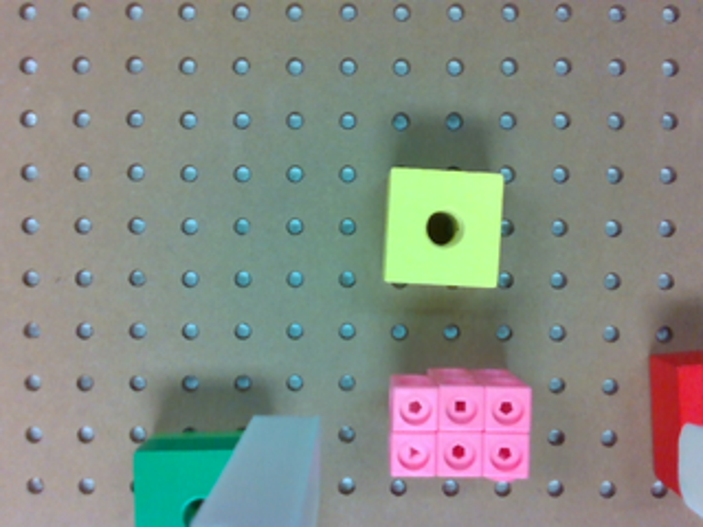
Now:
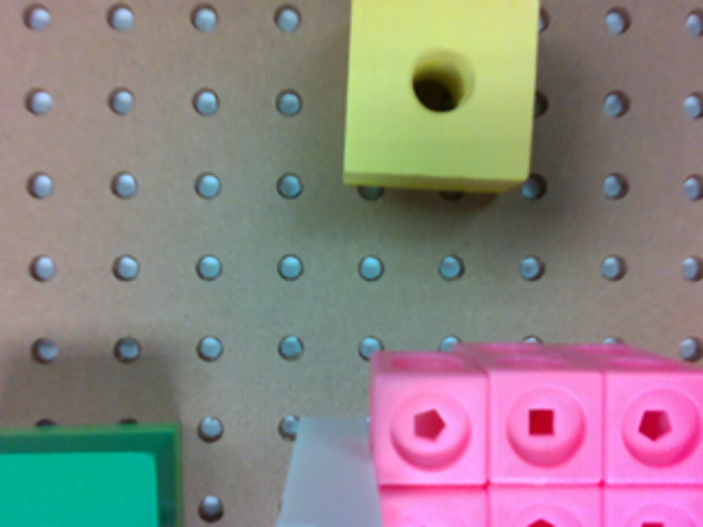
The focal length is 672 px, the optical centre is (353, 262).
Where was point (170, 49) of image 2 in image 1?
[272, 193]
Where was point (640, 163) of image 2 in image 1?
[575, 266]
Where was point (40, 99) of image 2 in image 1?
[190, 224]
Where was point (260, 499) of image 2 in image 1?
[326, 480]
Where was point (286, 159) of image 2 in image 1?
[345, 262]
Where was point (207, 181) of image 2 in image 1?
[294, 275]
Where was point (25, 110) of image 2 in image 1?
[181, 232]
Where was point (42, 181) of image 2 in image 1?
[191, 275]
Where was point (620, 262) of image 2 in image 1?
[562, 329]
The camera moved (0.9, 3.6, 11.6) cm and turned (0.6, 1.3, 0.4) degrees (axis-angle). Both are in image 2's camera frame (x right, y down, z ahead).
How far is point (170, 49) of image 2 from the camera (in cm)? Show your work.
In image 1: (272, 193)
Lens distortion: small
With the camera's turn undone = (272, 193) rotated by (-0.6, -1.3, -0.4) degrees = (256, 201)
Disparity in y = 201 - 49 = 152 px
Pixels from centre = 201 - 262 = -61 px
Depth = (focal length * move down - pixels from centre * move ahead) / disparity = (672 * 3.6 - (-61) * 11.6) / 152 = (2419.2 - (-707.6)) / 152 = 3126.8 / 152 = 20.6 cm
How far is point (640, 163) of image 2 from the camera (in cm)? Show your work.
In image 1: (575, 266)
Lens distortion: small
With the camera's turn undone = (575, 266) rotated by (-0.6, -1.3, -0.4) degrees = (558, 271)
Disparity in y = 271 - 163 = 108 px
Pixels from centre = 271 - 262 = 9 px
Depth = (focal length * move down - pixels from centre * move ahead) / disparity = (672 * 3.6 - 9 * 11.6) / 108 = (2419.2 - 104.4) / 108 = 2314.8 / 108 = 21.4 cm
